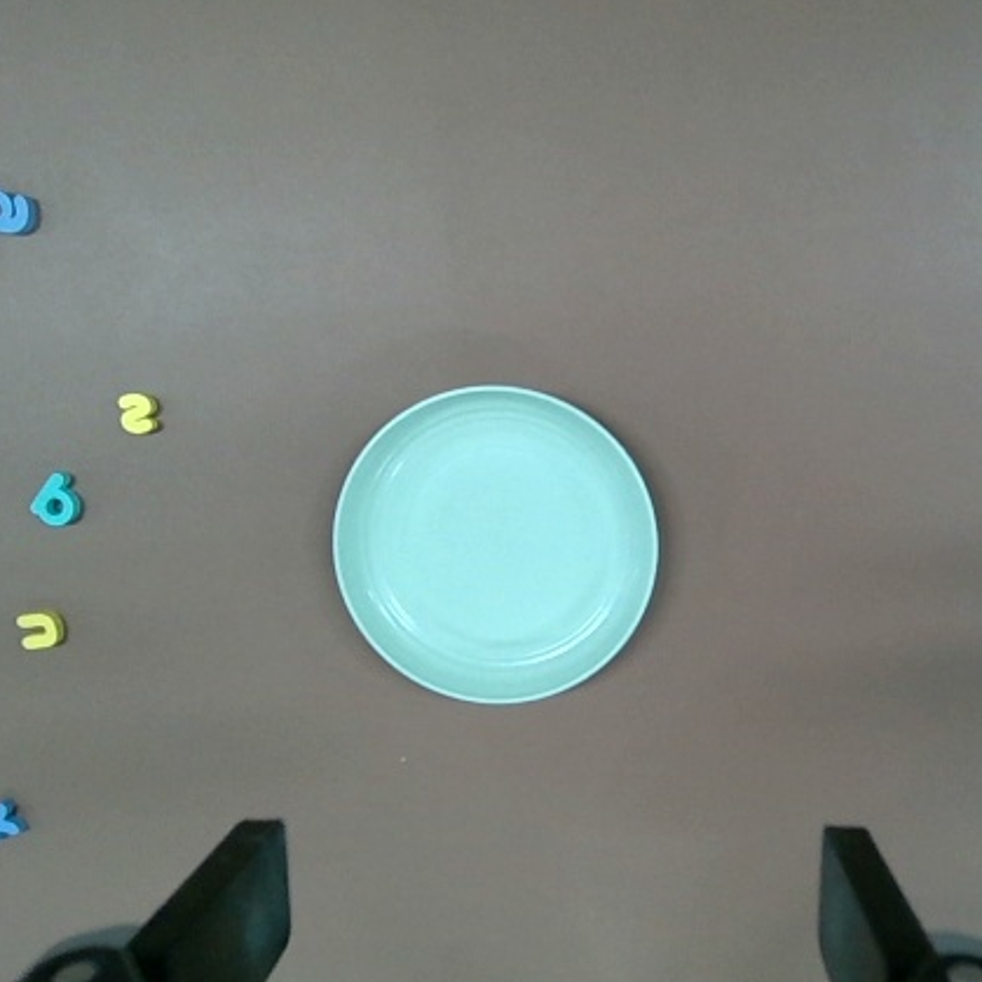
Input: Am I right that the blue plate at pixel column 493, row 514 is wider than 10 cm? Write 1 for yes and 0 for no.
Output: 1
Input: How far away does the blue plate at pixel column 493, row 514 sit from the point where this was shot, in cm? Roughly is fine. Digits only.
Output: 57
